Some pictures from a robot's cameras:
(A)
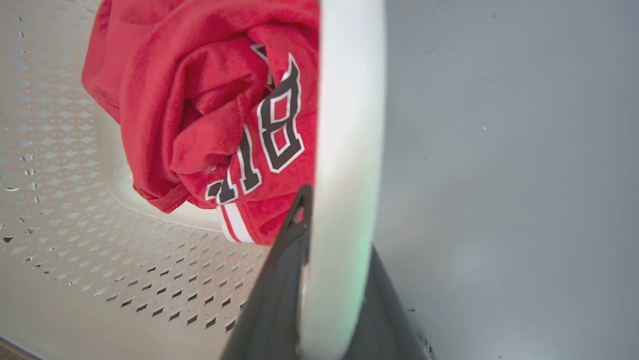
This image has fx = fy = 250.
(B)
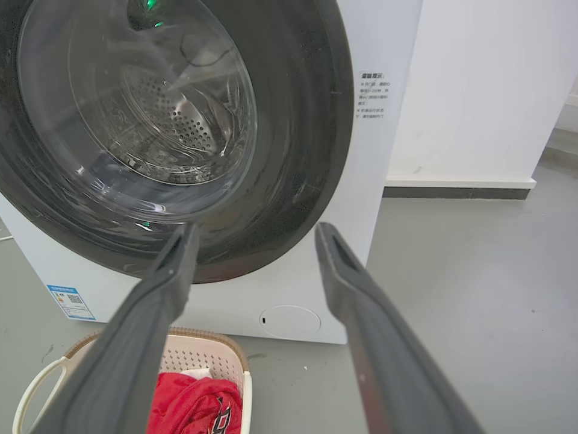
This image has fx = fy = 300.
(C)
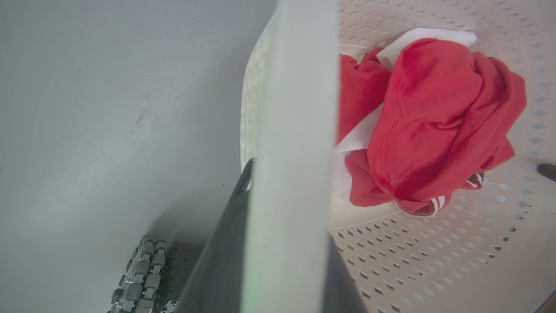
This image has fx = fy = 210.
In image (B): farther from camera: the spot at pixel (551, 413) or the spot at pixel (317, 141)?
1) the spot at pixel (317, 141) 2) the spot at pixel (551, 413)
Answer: 2
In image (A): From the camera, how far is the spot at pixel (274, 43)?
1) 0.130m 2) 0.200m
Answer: 1
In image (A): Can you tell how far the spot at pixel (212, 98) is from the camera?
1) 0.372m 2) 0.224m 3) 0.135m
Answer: 3
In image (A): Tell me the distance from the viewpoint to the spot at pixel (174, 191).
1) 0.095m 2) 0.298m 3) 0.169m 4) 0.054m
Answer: 3
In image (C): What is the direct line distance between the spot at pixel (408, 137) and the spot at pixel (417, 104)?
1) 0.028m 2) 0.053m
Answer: 1
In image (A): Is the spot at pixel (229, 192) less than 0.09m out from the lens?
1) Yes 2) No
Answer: 2
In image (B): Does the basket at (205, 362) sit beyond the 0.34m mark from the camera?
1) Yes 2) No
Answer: 1
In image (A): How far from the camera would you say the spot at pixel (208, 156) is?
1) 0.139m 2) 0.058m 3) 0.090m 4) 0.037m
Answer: 1
